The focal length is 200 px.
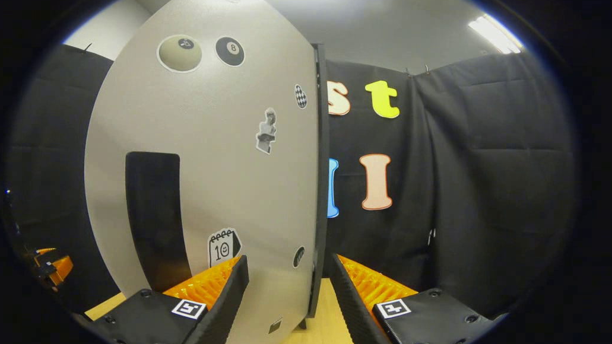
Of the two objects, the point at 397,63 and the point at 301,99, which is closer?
the point at 301,99

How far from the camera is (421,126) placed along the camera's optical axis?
986 mm

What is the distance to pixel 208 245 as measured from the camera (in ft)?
0.450

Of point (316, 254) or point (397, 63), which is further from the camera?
point (397, 63)

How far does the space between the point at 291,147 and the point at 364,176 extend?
28.27 inches

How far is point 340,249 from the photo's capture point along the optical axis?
86.7 centimetres

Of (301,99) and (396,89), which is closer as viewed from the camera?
(301,99)

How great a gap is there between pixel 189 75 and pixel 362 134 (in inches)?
36.97

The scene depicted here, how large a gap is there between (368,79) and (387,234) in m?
1.053

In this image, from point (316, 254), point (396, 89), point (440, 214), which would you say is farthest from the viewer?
point (396, 89)

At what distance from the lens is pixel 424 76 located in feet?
3.188

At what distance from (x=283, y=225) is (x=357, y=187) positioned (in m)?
0.713

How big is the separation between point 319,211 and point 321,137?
169 millimetres

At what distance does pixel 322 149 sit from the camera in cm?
37.2

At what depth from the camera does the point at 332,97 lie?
0.964 metres

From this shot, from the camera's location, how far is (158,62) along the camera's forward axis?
0.088m

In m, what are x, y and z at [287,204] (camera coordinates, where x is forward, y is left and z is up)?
(0.268, 0.027, -0.053)

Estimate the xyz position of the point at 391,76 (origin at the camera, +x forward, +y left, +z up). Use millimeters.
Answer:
(1081, -613, 758)

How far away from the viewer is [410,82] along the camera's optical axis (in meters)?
1.080

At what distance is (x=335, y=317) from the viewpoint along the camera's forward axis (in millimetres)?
473

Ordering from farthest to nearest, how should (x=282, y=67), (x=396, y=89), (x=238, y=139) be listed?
(x=396, y=89), (x=282, y=67), (x=238, y=139)

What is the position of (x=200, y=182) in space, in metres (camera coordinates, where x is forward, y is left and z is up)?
(0.137, 0.085, -0.009)

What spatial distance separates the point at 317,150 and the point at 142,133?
0.312 metres
